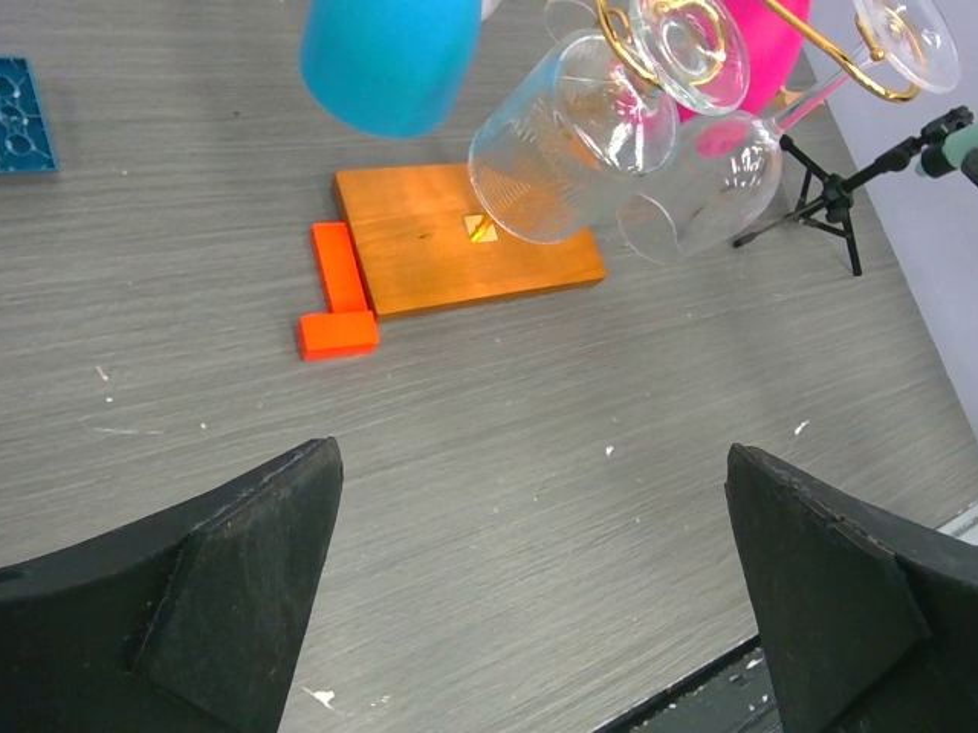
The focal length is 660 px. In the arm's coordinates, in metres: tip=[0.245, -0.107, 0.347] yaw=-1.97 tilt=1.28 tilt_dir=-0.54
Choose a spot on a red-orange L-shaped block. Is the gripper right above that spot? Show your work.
Red-orange L-shaped block: pixel (338, 335)
Going straight down, the gripper lands at: (317, 565)
Error right in the image ≈ -0.007 m (measured in the arm's xy plane; from this camera angle, the point appears right of the landing spot)
Error up in the image ≈ 0.152 m
Image right, in the arm's axes = (cos(yaw), sin(yaw)) = (cos(-1.97), sin(-1.97)) = (-0.389, -0.921)
Image up, in the arm's axes = (-sin(yaw), cos(yaw)) = (0.921, -0.389)
Move = error right × image right + error up × image up = -0.007 × (-0.389, -0.921) + 0.152 × (0.921, -0.389) = (0.143, -0.053) m
New position = tip + move = (0.245, -0.107) + (0.143, -0.053) = (0.388, -0.160) m
Length of the move = √(0.143² + (-0.053)²) = 0.153 m
Lined up (within 0.02 m)? 0.153 ≥ 0.02, so no
